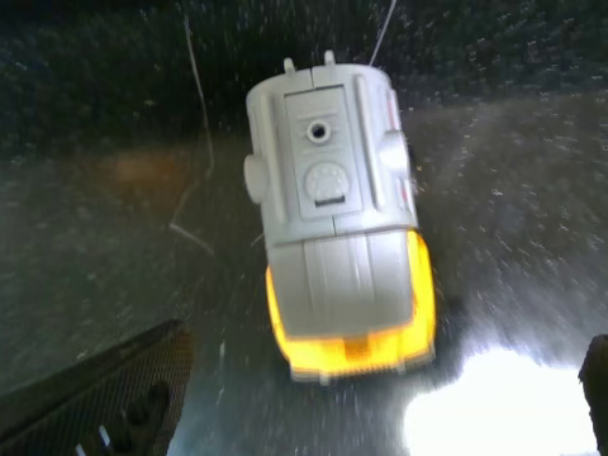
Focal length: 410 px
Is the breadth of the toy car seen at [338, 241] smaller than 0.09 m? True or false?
True
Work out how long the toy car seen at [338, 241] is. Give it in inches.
About 3.8 in, I think.
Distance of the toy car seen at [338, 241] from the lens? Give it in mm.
That's 115 mm.
